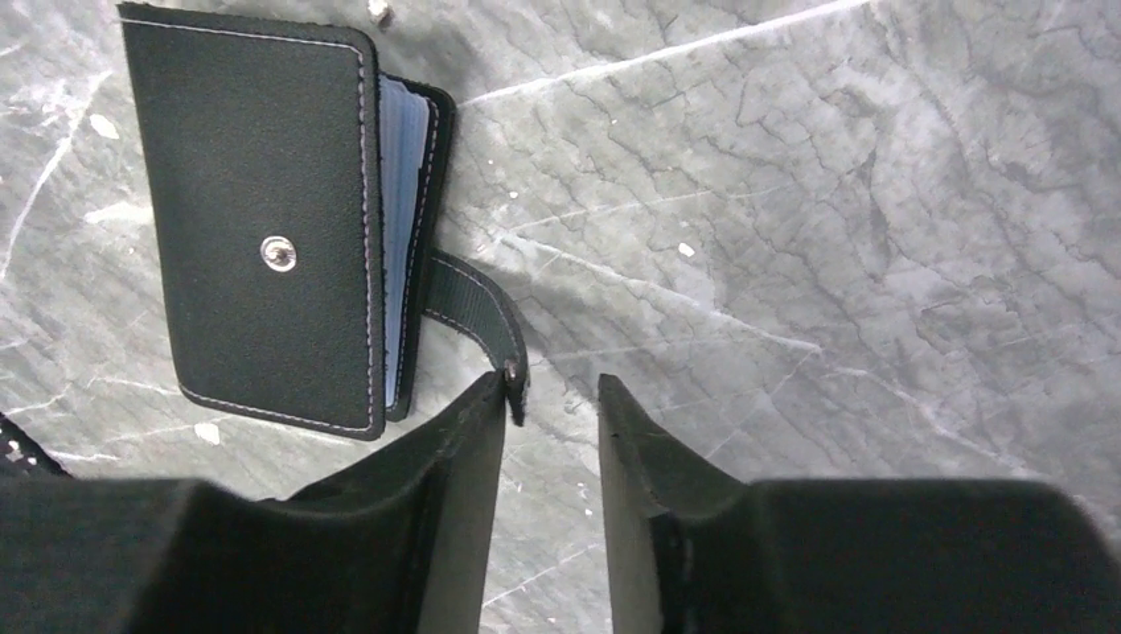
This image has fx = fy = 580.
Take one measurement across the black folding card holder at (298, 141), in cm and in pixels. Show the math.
Real size ≈ 7.2 cm
Opposite edges: (158, 238), (439, 195)
Apparent size = √((439 − 158)² + (238 − 195)²) = 284 px
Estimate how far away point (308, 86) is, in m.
0.124
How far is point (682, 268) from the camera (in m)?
0.155
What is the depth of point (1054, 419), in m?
0.154
